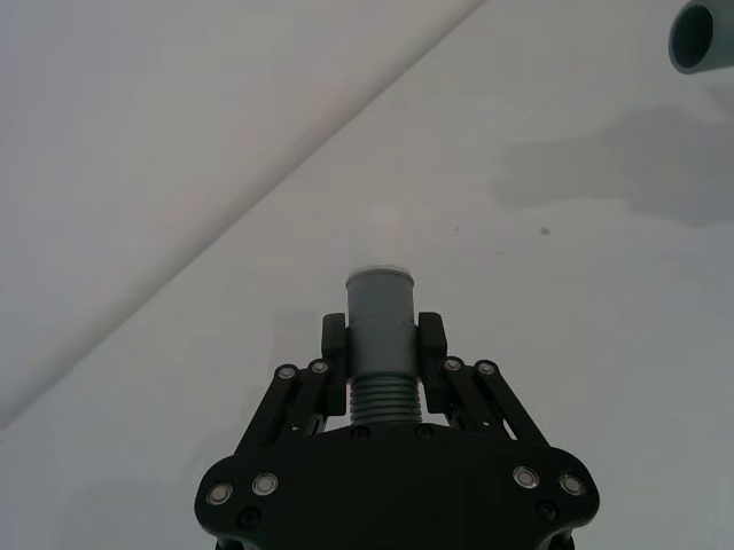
**Question:** The smooth grey cuff at (379, 303) and point (561, 284): how much farther off is the second one?
A) 5 cm B) 7 cm C) 10 cm D) 4 cm
**Answer:** B) 7 cm

**Question:** Would point (476, 49) be farther from the viewpoint than point (392, 290)?
A) Yes B) No
**Answer:** A) Yes

**Question:** distance from camera to point (569, 273)?
A) 22 cm B) 13 cm C) 8 cm
**Answer:** A) 22 cm

**Question:** Estimate how far from the lens point (384, 504) is.
A) 12 cm B) 4 cm C) 6 cm D) 8 cm
**Answer:** D) 8 cm

**Question:** What's the camera depth reading for point (79, 55)?
A) 14 cm B) 20 cm
**Answer:** B) 20 cm

